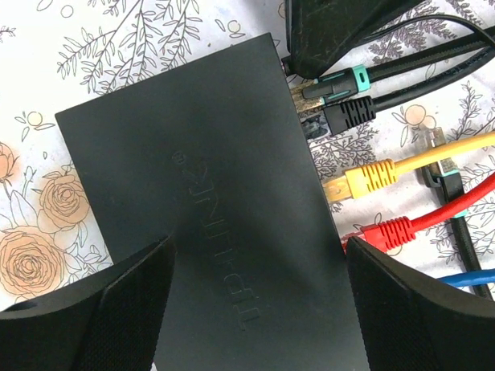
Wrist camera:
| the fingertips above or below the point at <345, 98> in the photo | below |
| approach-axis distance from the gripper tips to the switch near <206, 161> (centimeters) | 2.5 |
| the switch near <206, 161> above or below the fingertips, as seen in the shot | above |
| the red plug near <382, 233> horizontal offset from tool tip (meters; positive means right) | +0.054 |
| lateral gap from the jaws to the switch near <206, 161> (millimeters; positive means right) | -23 |
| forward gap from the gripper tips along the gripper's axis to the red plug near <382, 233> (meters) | 0.006 |
